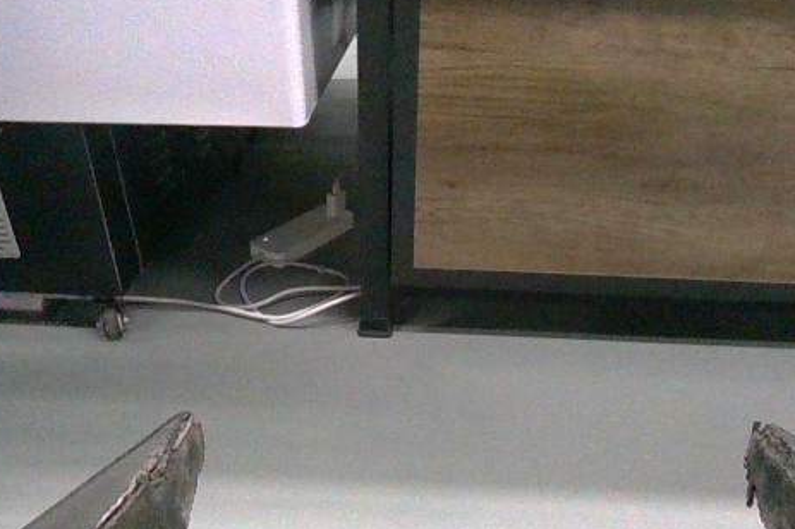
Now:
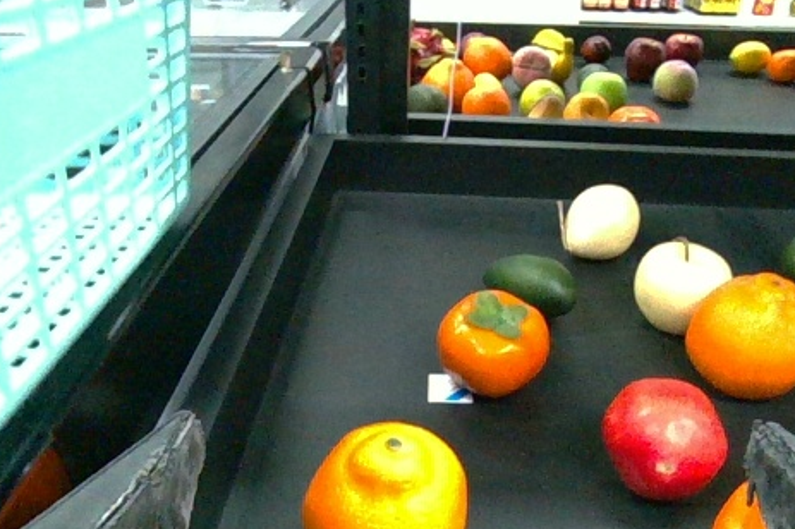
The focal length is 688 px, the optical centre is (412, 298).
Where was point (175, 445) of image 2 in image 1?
on the gripper
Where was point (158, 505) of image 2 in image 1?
on the gripper
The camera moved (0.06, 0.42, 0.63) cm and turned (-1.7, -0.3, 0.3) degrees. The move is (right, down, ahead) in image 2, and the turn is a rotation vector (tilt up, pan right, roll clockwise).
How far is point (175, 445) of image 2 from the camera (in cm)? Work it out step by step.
Match in image 1: it moves with the camera, so can't triangulate
Estimated depth ≈ 9.2 cm
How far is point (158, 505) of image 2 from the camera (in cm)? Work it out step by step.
Match in image 1: it moves with the camera, so can't triangulate
Estimated depth ≈ 8.4 cm
